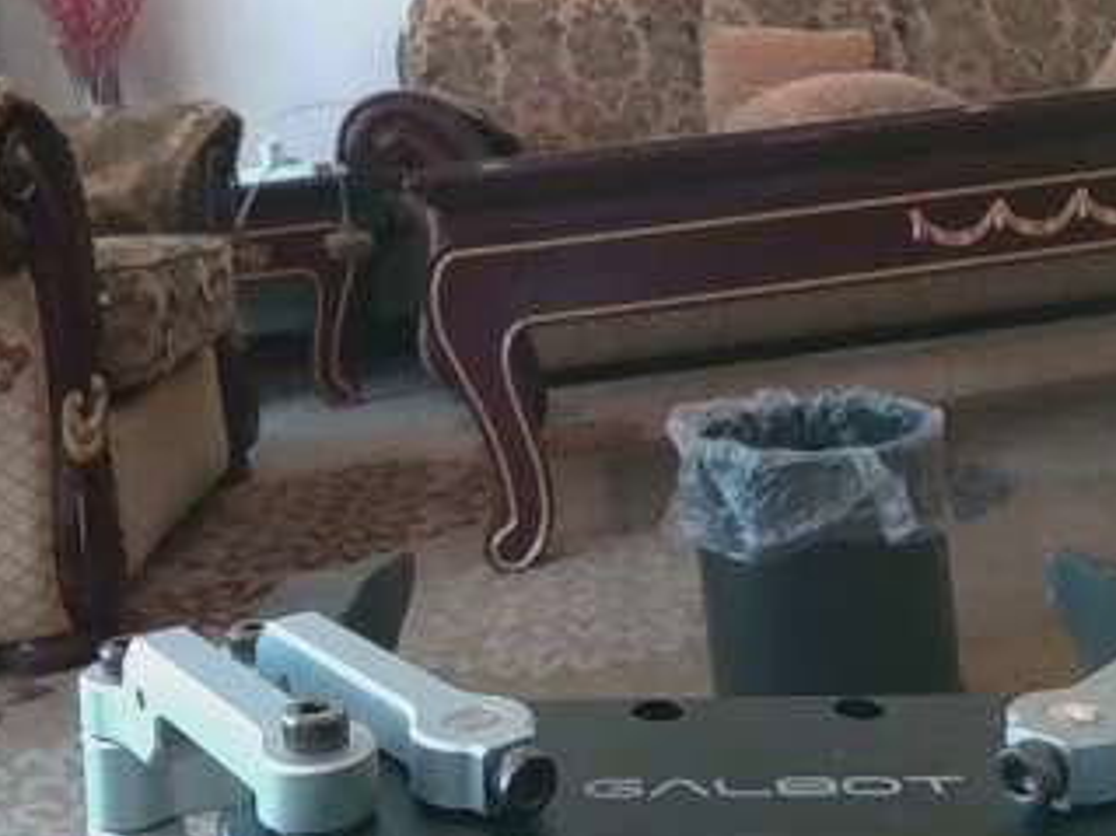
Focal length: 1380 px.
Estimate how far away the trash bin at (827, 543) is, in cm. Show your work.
True size ≈ 19.8 cm
Edge pixels: (696, 550), (941, 538)
Apparent size = √((941 - 696)² + (550 - 538)²) = 245 px
Depth = focal length · true size / apparent size = 1380 · 19.8 / 245 = 111.5 cm
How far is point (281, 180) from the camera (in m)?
2.968
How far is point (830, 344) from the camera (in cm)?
302.7
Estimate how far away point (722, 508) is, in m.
1.120
